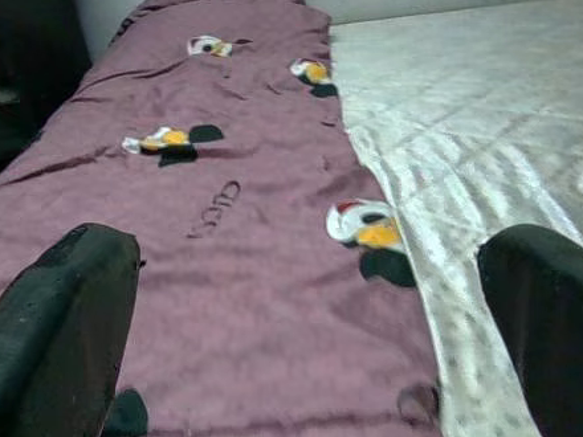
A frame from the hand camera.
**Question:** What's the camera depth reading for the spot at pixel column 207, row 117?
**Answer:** I'd say 77.5 centimeters.

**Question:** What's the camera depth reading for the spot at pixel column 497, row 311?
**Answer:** I'd say 10.2 centimeters.

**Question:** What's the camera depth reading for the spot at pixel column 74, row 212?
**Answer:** I'd say 57.8 centimeters.

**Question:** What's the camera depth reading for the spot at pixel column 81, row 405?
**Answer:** I'd say 7.4 centimeters.

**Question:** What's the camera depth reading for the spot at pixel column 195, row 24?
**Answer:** I'd say 114.2 centimeters.

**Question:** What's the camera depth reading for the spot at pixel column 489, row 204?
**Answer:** I'd say 52.6 centimeters.

